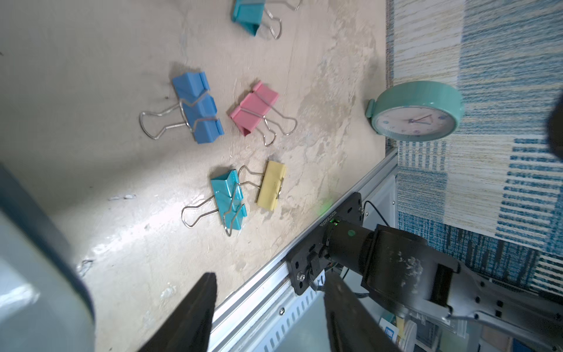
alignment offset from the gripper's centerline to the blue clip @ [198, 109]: 5.7 centimetres to the left; 5.9 centimetres up
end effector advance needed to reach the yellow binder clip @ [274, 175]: 12.8 centimetres
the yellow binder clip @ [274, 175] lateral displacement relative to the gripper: 0.3 centimetres to the right
